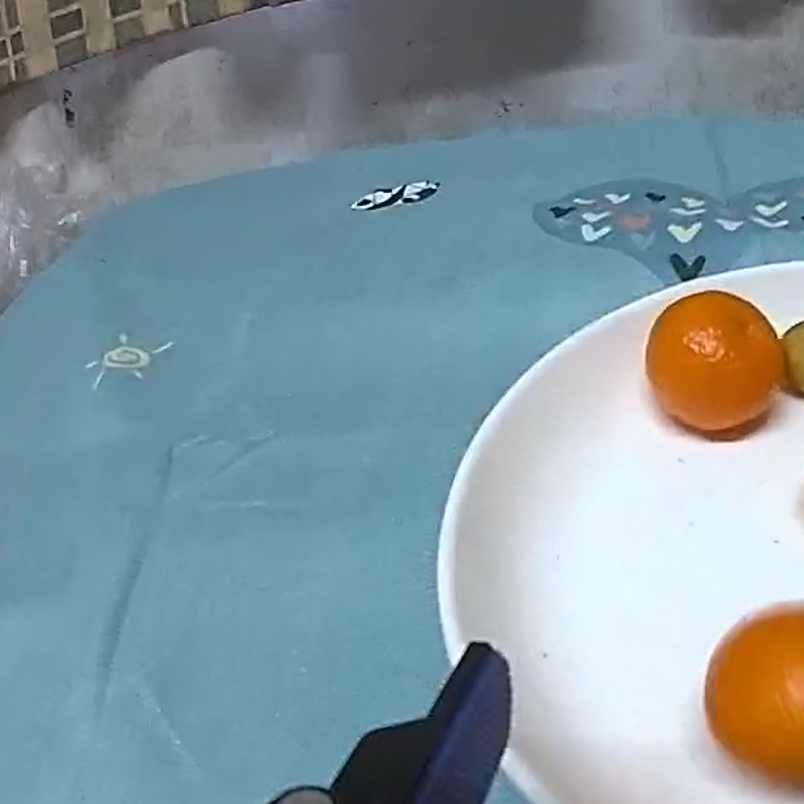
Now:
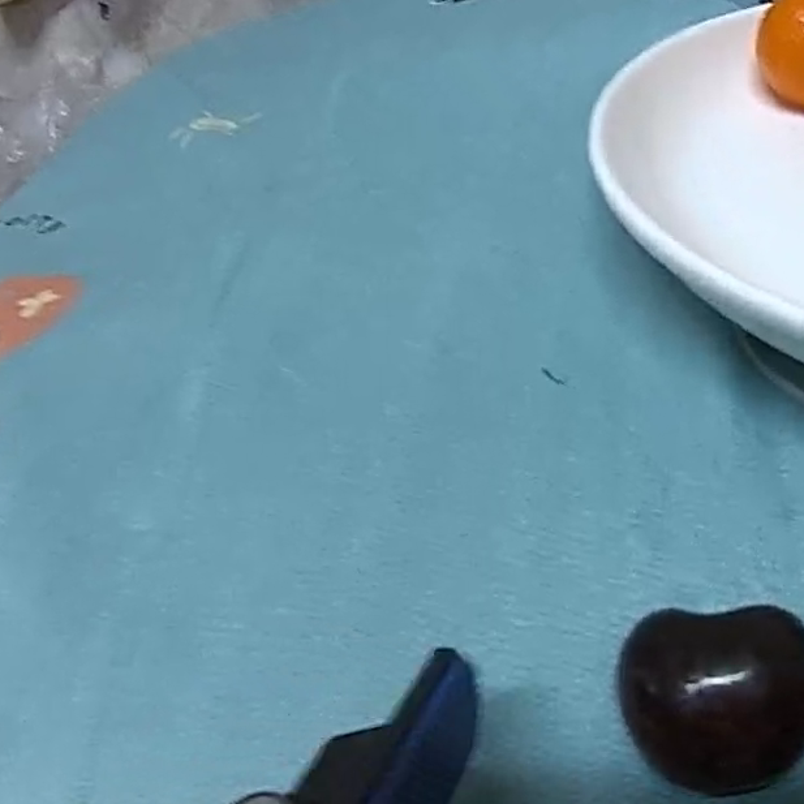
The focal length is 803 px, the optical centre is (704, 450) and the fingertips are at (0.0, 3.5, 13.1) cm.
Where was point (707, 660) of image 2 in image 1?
out of view
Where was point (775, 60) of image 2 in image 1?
[666, 381]
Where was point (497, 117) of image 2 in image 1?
[394, 393]
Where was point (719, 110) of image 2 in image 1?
[604, 437]
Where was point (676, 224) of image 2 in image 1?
[519, 623]
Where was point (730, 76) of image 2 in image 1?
[619, 392]
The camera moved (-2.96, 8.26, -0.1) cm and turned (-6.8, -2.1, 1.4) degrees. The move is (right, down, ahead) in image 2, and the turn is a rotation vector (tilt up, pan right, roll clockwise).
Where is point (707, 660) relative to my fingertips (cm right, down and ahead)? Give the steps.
In image 1: out of view, so can't triangulate
Estimated depth ≈ 11.4 cm
Right of the camera = (x − centre x) × depth ÷ focal length = (707 − 704) × 11.4 ÷ 803 = 0.0 cm
Down from the camera = (y − centre y) × depth ÷ focal length = (660 − 450) × 11.4 ÷ 803 = 3.0 cm
Offset = (right, down, depth) − fingertips = (0.0, 3.0, 11.4) − (0.0, 3.5, 13.1) = (0.0, -0.5, -1.7) cm
Between the fingers? yes
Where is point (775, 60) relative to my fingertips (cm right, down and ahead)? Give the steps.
In image 1: (666, 381)
Lens distortion: too large to triangulate
Estimated depth ≈ 25.3 cm
Right of the camera ≈ 2.5 cm
Down from the camera ≈ -13.4 cm
Offset = (right, down, depth) − fingertips = (2.5, -13.4, 25.3) − (0.0, 3.5, 13.1) = (2.5, -16.9, 12.2) cm
Between the fingers? no
